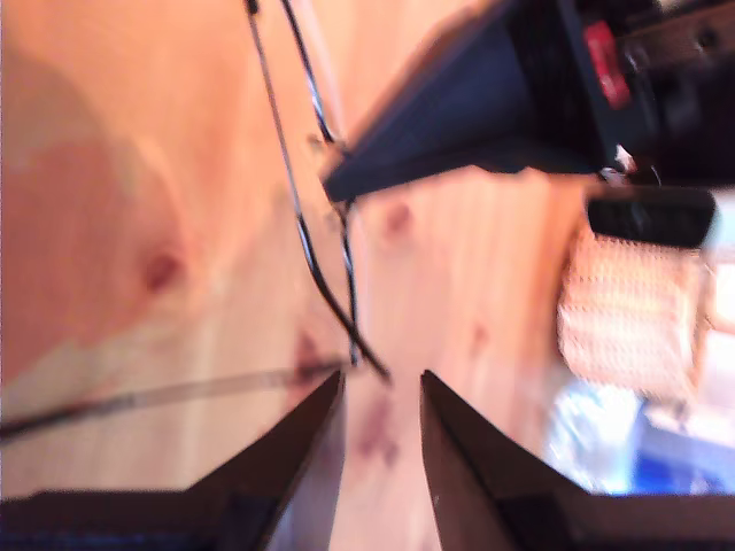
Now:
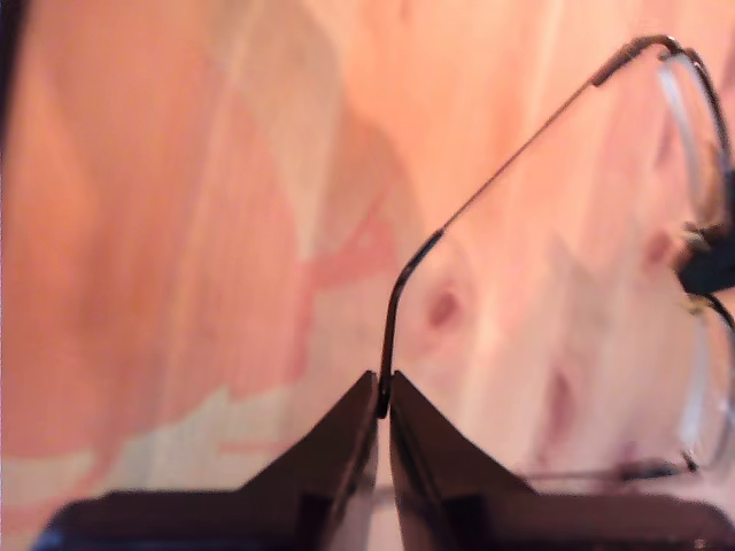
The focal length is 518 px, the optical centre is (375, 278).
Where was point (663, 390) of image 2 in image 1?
[413, 348]
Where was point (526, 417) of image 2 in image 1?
[270, 379]
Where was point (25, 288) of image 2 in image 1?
out of view
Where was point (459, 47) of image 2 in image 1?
out of view
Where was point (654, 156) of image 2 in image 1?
hidden
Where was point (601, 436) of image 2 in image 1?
[353, 394]
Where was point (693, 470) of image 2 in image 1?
hidden
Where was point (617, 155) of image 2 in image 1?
[352, 126]
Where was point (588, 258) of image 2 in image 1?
[328, 223]
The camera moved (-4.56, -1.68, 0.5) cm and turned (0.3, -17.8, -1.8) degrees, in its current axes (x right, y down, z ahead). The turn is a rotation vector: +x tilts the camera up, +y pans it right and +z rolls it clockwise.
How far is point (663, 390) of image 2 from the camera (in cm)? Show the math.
Match in image 1: (413, 348)
Lens distortion: small
Corrected for the turn = (413, 348) rotated by (-0.3, 17.8, 1.8) degrees = (582, 360)
Disparity in x = 582 - 663 = -81 px
Pixels from centre = 582 - 375 = 207 px
Depth = (focal length × move right - pixels from centre × move ahead) / disparity = (518 × (-4.56) - 207 × 0.5) / (-81) = (-2362.08 - 103.5) / (-81) = -2465.58 / (-81) = 30.4 cm
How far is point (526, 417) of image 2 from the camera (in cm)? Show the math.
Match in image 1: (270, 379)
Lens distortion: small
Corrected for the turn = (270, 379) rotated by (-0.3, 17.8, 1.8) degrees = (429, 380)
Disparity in x = 429 - 526 = -97 px
Pixels from centre = 429 - 375 = 54 px
Depth = (focal length × move right - pixels from centre × move ahead) / disparity = (518 × (-4.56) - 54 × 0.5) / (-97) = (-2362.08 - 27) / (-97) = -2389.08 / (-97) = 24.6 cm
